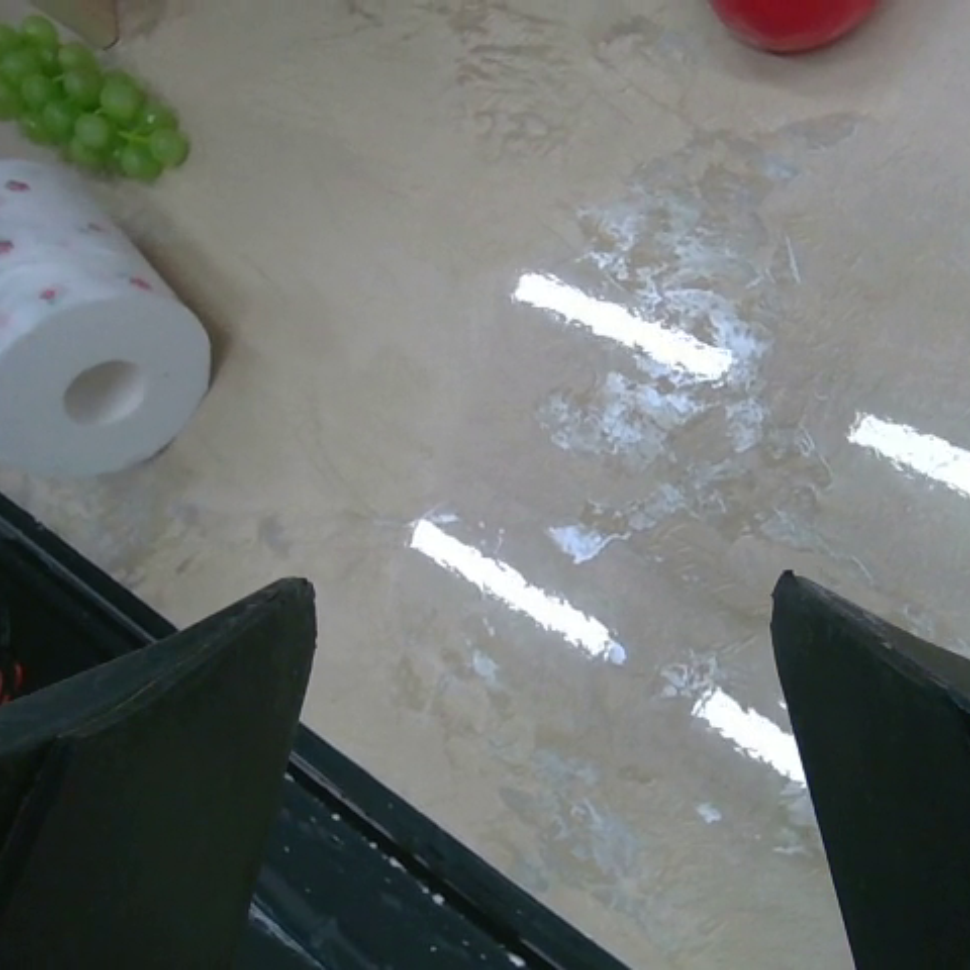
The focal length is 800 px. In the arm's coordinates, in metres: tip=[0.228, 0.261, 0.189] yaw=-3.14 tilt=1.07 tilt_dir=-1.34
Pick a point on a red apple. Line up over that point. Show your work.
Red apple: pixel (795, 35)
Spot straight below the gripper: (719, 602)
Gap right in the image ≈ 0.041 m
Gap up in the image ≈ 0.205 m
Image right, in the arm's axes = (cos(yaw), sin(yaw)) = (cos(-3.14), sin(-3.14)) = (-1.000, -0.002)
Image up, in the arm's axes = (-sin(yaw), cos(yaw)) = (0.002, -1.000)
Move = gap right × image right + gap up × image up = 0.041 × (-1.000, -0.002) + 0.205 × (0.002, -1.000) = (-0.041, -0.205) m
New position = tip + move = (0.228, 0.261) + (-0.041, -0.205) = (0.187, 0.056) m
Length of the move = √((-0.041)² + (-0.205)²) = 0.209 m
Lined up already (within 0.02 m)? 0.209 ≥ 0.02, so no
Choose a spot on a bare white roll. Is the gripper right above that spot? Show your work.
Bare white roll: pixel (71, 354)
Spot straight below the gripper: (719, 602)
Gap right in the image ≈ -0.261 m
Gap up in the image ≈ 0.107 m
Image right, in the arm's axes = (cos(yaw), sin(yaw)) = (cos(-3.14), sin(-3.14)) = (-1.000, -0.002)
Image up, in the arm's axes = (-sin(yaw), cos(yaw)) = (0.002, -1.000)
Move = gap right × image right + gap up × image up = -0.261 × (-1.000, -0.002) + 0.107 × (0.002, -1.000) = (0.261, -0.106) m
New position = tip + move = (0.228, 0.261) + (0.261, -0.106) = (0.489, 0.155) m
Length of the move = √(0.261² + (-0.106)²) = 0.282 m
Lined up (within 0.02 m)? 0.282 ≥ 0.02, so no
